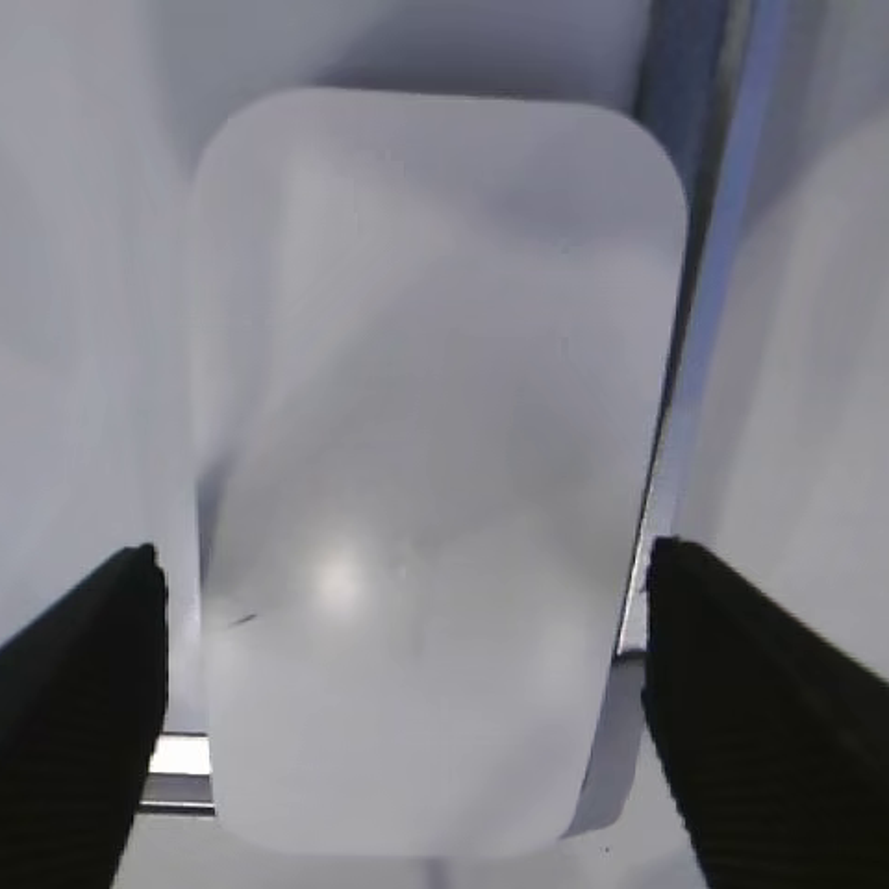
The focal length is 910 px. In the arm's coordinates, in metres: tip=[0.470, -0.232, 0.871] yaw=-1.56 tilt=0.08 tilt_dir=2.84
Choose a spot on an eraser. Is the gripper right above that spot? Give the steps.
Eraser: at (434, 465)
Going straight down, the gripper lands at: (401, 564)
Offset right in the image ~ 0.004 m
Offset up in the image ~ 0.015 m
Image right, in the arm's axes = (cos(yaw), sin(yaw)) = (cos(-1.56), sin(-1.56)) = (0.011, -1.000)
Image up, in the arm's axes = (-sin(yaw), cos(yaw)) = (1.000, 0.011)
Move = offset right * image right + offset up * image up = 0.004 * (0.011, -1.000) + 0.015 * (1.000, 0.011) = (0.015, -0.004) m
New position = tip + move = (0.470, -0.232) + (0.015, -0.004) = (0.485, -0.236) m
Distance to move = sqrt(0.015**2 + (-0.004)**2) = 0.016 m
Lined up (within 0.02 m)? 0.016 < 0.02, so yes
